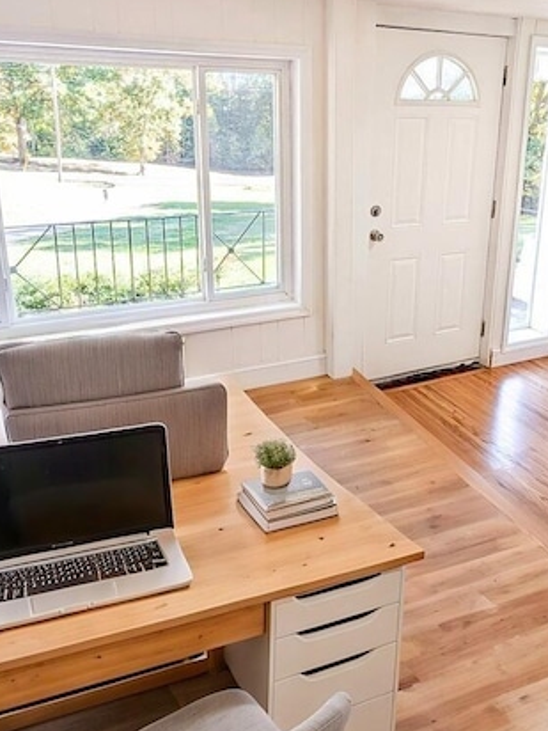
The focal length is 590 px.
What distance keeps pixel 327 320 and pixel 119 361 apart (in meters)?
2.23

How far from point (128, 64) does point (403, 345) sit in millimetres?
2385

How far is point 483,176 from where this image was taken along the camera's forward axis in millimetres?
3638

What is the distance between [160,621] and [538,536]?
1.83 metres

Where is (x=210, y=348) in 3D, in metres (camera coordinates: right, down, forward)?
(-0.36, -0.14, 3.51)

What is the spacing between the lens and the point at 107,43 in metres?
2.71

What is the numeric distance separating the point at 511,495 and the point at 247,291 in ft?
5.97

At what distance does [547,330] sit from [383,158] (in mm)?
1894

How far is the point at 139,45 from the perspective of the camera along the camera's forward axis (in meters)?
2.76

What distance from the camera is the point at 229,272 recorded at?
354cm

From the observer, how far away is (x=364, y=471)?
2.94 meters

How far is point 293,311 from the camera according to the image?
3613mm

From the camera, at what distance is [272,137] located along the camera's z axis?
3.27m

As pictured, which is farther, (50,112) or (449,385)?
(449,385)

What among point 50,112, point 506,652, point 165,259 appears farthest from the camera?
point 165,259

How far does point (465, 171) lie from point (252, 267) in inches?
59.4

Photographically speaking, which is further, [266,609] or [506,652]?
[506,652]

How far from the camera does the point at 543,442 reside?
3198 millimetres

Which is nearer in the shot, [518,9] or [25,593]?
[25,593]

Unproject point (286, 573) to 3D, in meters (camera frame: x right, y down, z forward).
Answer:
(0.03, 0.41, 1.36)

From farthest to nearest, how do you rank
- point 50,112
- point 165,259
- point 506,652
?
1. point 165,259
2. point 50,112
3. point 506,652

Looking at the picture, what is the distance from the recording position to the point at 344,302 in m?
3.61

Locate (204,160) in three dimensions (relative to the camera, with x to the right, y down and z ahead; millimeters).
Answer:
(-384, -1177, 3195)
